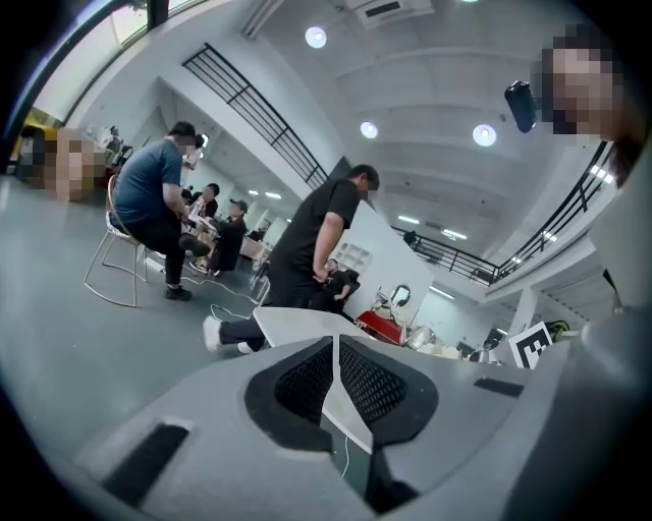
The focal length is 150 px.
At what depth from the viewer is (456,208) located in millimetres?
5200

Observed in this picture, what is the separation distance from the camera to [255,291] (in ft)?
7.845

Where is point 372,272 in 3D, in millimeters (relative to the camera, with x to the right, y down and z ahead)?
(1072, 304, 4054)

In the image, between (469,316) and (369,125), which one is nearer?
(369,125)

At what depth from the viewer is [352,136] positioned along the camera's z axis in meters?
4.713

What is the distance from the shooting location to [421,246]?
211.32 inches

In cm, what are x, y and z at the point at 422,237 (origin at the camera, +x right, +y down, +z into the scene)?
(340.9, -88.8, 535.4)

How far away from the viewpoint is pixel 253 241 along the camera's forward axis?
2807 mm

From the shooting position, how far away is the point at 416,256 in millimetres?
3722

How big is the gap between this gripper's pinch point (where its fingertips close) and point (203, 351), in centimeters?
130.0

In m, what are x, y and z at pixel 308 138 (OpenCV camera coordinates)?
(-0.735, -3.728, 3.958)

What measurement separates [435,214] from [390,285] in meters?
5.114

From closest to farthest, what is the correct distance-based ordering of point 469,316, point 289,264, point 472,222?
1. point 289,264
2. point 469,316
3. point 472,222

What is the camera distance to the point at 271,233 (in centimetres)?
880.7

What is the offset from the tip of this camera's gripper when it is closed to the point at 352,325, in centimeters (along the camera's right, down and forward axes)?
(11.4, 32.7, 75.9)

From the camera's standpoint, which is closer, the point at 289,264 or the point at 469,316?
the point at 289,264

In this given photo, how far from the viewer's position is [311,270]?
89.0 cm

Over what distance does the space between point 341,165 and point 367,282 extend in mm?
4505

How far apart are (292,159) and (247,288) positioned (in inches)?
143.15

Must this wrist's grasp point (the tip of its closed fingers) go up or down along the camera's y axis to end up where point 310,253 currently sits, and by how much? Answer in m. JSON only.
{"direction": "up", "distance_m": 0.093}

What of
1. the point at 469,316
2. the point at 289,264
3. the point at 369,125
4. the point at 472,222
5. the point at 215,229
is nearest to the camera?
the point at 289,264

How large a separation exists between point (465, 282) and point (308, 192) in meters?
5.825

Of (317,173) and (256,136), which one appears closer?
(256,136)

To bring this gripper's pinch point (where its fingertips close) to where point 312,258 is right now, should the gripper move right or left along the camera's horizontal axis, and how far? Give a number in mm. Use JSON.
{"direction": "left", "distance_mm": 122}

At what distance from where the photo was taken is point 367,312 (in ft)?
5.960

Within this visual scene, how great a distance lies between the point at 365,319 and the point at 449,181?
5.870 metres

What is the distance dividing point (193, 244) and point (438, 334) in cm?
681.4
